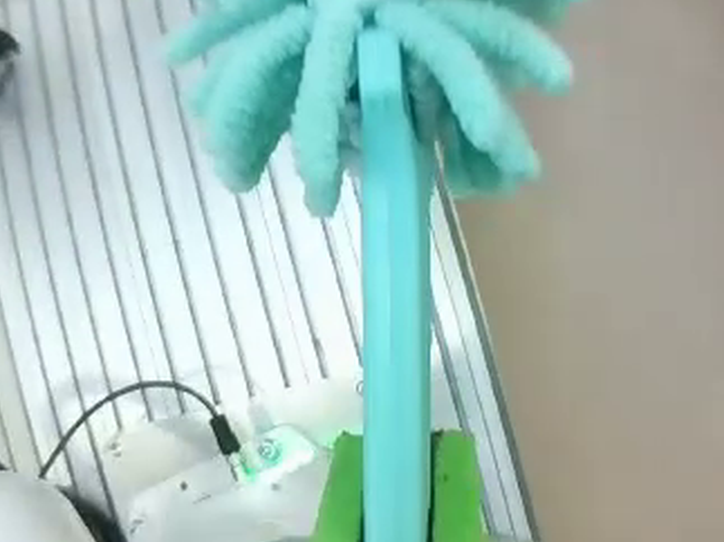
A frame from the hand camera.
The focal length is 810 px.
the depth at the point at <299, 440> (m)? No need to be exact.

Estimated at 0.57 meters.

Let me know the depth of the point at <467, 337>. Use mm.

Close to 546 millimeters.

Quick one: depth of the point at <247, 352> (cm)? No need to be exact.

The point at <247, 352> sits about 61 centimeters away.

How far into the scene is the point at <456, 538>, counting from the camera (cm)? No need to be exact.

12 centimeters or so.

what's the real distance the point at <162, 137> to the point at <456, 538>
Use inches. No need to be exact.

Straight line: 22 inches.

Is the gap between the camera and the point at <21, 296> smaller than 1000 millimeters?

Yes.

